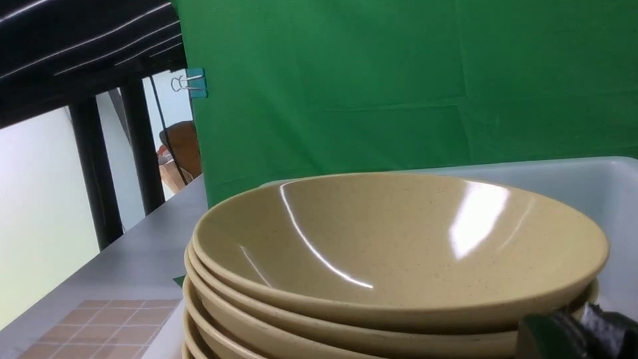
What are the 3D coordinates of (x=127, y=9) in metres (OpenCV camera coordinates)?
(-0.275, -0.244, 0.891)

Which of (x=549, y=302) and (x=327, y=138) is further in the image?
(x=327, y=138)

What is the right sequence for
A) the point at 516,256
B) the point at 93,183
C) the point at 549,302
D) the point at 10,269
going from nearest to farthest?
1. the point at 549,302
2. the point at 516,256
3. the point at 93,183
4. the point at 10,269

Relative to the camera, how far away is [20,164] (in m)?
1.547

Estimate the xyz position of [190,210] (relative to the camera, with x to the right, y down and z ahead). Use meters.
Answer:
(-0.222, 0.053, 1.045)

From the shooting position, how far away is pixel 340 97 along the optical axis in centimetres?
70.5

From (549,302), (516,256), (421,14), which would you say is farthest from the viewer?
(421,14)

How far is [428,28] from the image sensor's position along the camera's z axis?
0.665 metres

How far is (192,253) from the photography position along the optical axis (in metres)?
0.296

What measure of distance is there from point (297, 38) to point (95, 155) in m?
0.500

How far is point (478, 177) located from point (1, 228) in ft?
4.114

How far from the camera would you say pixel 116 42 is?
89.2 centimetres

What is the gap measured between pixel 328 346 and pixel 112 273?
25.22 inches

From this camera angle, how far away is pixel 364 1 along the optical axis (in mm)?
671

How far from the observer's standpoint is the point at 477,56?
0.662m

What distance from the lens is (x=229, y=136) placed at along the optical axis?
749 millimetres

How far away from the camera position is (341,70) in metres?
0.696

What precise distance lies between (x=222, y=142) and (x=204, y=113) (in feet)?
0.135

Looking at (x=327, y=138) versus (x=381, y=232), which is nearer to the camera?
(x=381, y=232)

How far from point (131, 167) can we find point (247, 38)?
0.677m

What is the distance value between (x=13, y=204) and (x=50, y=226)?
128mm

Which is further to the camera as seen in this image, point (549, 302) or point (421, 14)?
point (421, 14)

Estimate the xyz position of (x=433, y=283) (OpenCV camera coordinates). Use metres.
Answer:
(0.074, 0.067, 0.383)
